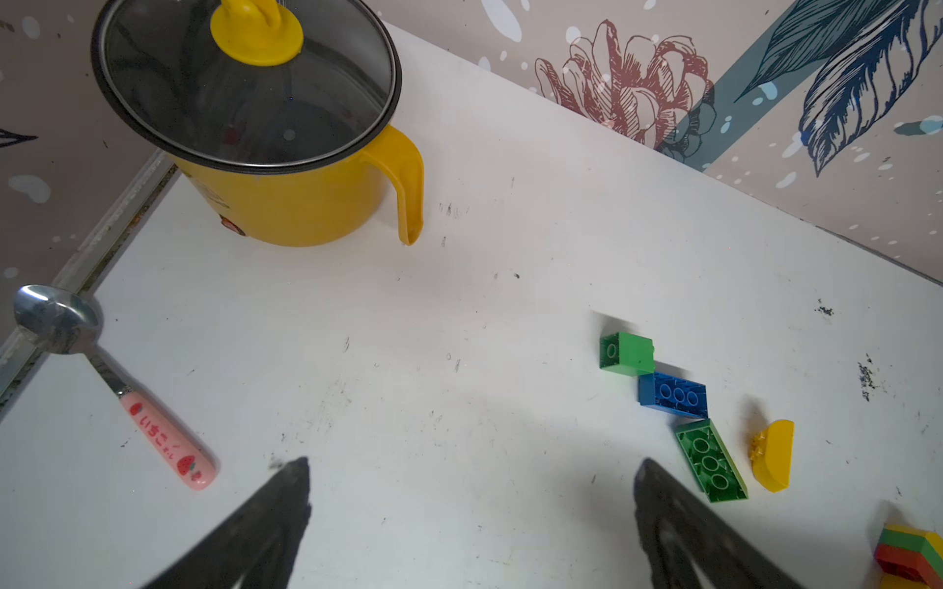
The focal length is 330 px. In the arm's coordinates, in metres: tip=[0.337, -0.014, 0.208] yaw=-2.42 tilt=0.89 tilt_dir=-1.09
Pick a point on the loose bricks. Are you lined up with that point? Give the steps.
Loose bricks: pixel (674, 395)
Where the gripper would land if it went straight down: (401, 447)
Error right in the image ≈ 0.262 m
Error up in the image ≈ 0.040 m
Image right, in the arm's axes = (cos(yaw), sin(yaw)) = (cos(-2.42), sin(-2.42)) = (-0.751, -0.661)
Image up, in the arm's axes = (-sin(yaw), cos(yaw)) = (0.661, -0.751)
Move = error right · image right + error up · image up = 0.262 · (-0.751, -0.661) + 0.040 · (0.661, -0.751) = (-0.170, -0.203) m
Goal = tip + move = (0.337, -0.014) + (-0.170, -0.203) = (0.167, -0.217) m
Distance to move = √((-0.170)² + (-0.203)²) = 0.265 m
Lined up (within 0.02 m)? 0.265 ≥ 0.02, so no
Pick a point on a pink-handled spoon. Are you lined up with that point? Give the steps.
Pink-handled spoon: pixel (164, 442)
Where the gripper would land if it went straight down: (401, 447)
Error right in the image ≈ -0.159 m
Error up in the image ≈ 0.005 m
Image right, in the arm's axes = (cos(yaw), sin(yaw)) = (cos(-2.42), sin(-2.42)) = (-0.751, -0.661)
Image up, in the arm's axes = (-sin(yaw), cos(yaw)) = (0.661, -0.751)
Move = error right · image right + error up · image up = -0.159 · (-0.751, -0.661) + 0.005 · (0.661, -0.751) = (0.123, 0.101) m
Goal = tip + move = (0.337, -0.014) + (0.123, 0.101) = (0.460, 0.087) m
Distance to move = √(0.123² + 0.101²) = 0.159 m
Lined up (within 0.02 m)? 0.159 ≥ 0.02, so no
